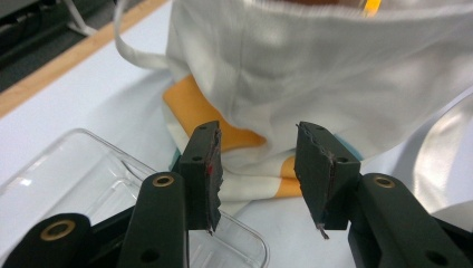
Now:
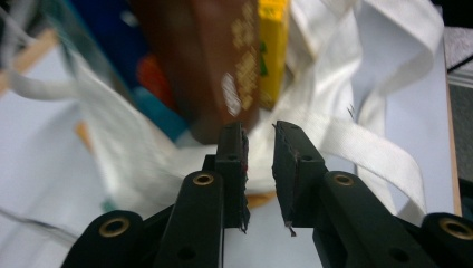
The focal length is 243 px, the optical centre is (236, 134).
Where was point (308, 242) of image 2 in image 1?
hidden
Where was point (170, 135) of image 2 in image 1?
hidden
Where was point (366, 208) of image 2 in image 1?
on the gripper
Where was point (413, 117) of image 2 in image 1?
out of view
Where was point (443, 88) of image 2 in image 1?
out of view
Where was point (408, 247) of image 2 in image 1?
on the gripper
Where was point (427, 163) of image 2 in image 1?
out of view
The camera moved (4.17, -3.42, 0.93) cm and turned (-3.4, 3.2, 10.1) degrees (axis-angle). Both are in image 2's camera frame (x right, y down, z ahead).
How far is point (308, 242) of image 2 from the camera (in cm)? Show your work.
In image 1: hidden, so can't triangulate
Depth by eye ≈ 19.2 cm
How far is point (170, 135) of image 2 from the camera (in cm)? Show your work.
In image 1: hidden, so can't triangulate
Depth by eye ≈ 21.2 cm
